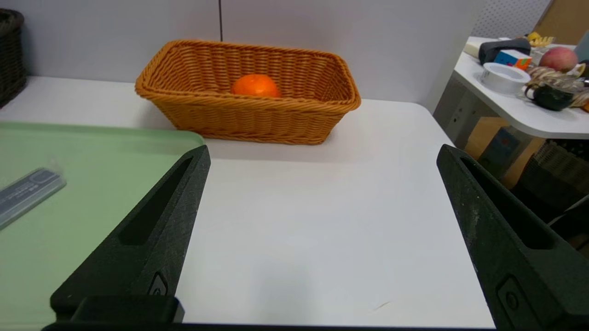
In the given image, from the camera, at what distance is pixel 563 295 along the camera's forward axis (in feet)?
0.202

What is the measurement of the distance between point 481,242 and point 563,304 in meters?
0.028

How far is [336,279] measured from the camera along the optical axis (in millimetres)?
296

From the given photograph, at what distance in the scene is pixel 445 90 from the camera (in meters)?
0.923

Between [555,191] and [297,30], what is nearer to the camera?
[297,30]

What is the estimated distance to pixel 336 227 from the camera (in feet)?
1.129

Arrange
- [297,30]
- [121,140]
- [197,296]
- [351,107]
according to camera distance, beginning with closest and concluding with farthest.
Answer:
[197,296], [351,107], [121,140], [297,30]

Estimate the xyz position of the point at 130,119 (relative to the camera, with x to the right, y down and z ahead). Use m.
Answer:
(-0.259, -0.075, 0.463)

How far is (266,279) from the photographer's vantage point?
288mm

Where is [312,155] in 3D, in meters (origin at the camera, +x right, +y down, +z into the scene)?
(0.023, -0.018, 0.441)

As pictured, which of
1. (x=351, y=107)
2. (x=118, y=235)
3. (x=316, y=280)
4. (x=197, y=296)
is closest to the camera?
(x=118, y=235)

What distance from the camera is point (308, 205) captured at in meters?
0.366

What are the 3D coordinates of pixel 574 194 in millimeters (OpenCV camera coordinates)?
(1103, 106, 1177)

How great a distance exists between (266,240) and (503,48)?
2.714 ft

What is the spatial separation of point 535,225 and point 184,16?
53.7 centimetres

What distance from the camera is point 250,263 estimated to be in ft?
0.979

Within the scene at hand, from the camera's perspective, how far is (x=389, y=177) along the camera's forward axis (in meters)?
0.421

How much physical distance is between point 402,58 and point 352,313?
458mm

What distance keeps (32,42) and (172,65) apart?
0.250m

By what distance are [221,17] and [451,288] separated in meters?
0.497

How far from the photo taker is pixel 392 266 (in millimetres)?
313

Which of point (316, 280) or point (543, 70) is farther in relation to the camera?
point (543, 70)

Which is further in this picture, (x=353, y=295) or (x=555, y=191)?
(x=555, y=191)
